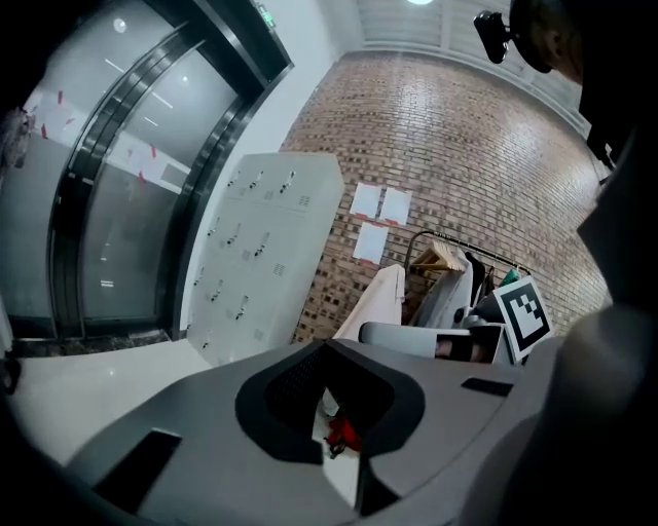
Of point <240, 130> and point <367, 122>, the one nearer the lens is point <240, 130>.
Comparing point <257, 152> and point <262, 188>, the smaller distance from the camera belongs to point <262, 188>.
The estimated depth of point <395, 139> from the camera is 1.27m.
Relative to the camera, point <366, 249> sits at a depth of 1.21m.
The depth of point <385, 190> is 1.23m.
